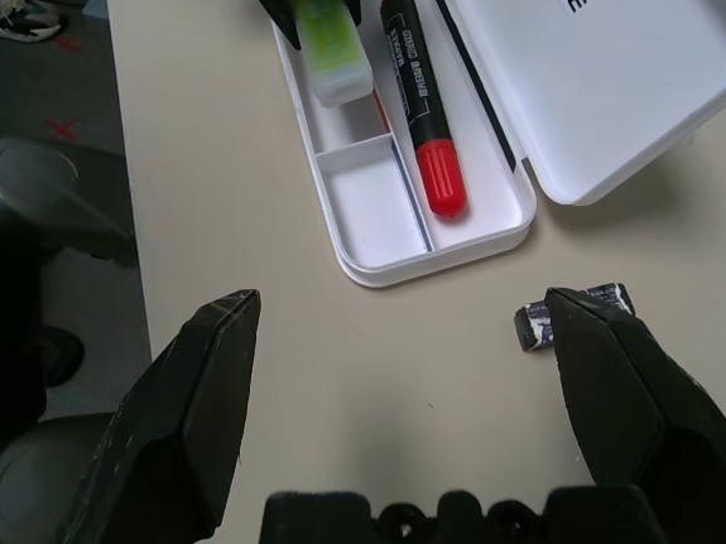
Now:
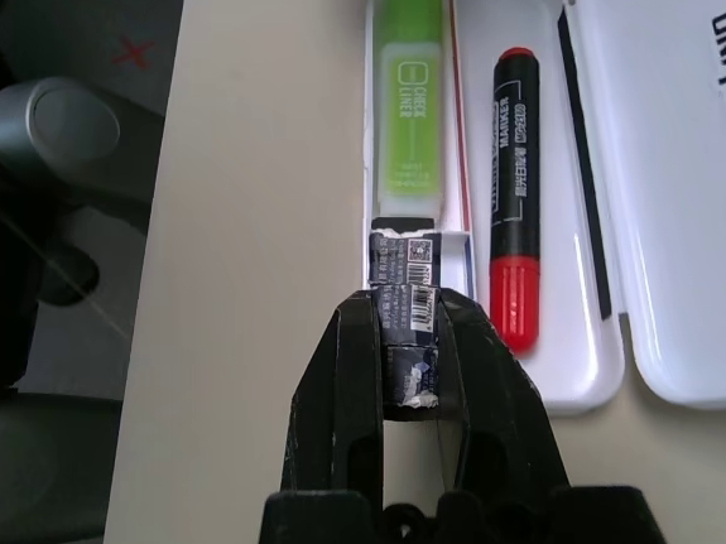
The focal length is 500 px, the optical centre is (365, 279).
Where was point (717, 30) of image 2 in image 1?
out of view
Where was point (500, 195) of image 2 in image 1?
[409, 101]
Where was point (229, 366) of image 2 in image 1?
[229, 290]
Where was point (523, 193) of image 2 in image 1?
[425, 93]
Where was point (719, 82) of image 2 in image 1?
out of view
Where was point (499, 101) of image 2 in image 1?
[390, 33]
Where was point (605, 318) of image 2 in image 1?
[514, 168]
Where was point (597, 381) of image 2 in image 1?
[523, 217]
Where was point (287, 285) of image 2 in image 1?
[259, 217]
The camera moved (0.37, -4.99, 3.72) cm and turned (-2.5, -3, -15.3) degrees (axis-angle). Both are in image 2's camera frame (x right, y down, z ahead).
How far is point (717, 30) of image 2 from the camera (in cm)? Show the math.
In image 1: out of view, so can't triangulate
Depth ≈ 15.9 cm
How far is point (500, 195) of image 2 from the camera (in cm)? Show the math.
In image 1: (409, 101)
Lens distortion: small
Without the rotation = (409, 101) rotated by (2.5, 3, 15.3) degrees = (486, 97)
Disparity in y = 97 - 195 = -98 px
Pixels from centre = 97 - 279 = -182 px
Depth = (focal length × move down - pixels from centre × move ahead) / disparity = (500 × (-4.99) - (-182) × 3.72) / (-98) = (-2495 - (-677.04)) / (-98) = -1817.96 / (-98) = 18.6 cm
